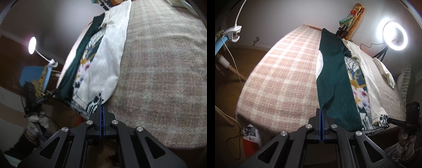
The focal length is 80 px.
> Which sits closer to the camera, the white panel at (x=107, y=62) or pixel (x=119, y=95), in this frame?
Pixel (x=119, y=95).
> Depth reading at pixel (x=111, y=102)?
152 mm.
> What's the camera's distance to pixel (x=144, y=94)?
112 mm.
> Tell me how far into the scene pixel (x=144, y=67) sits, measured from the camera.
123 mm.
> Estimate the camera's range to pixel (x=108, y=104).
155 mm.
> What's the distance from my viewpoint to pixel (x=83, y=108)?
175 mm.
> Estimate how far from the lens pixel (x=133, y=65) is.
139 mm.
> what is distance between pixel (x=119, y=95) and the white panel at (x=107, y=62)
80 mm.
